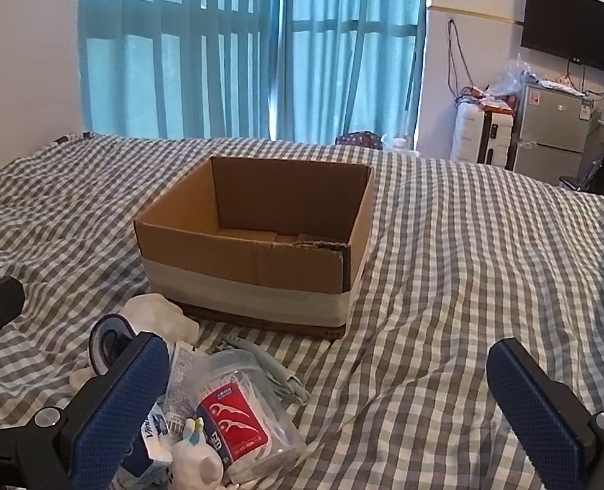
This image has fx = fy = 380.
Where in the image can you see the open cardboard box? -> <261, 257>
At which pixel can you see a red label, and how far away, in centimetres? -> <236, 418>, 23 centimetres
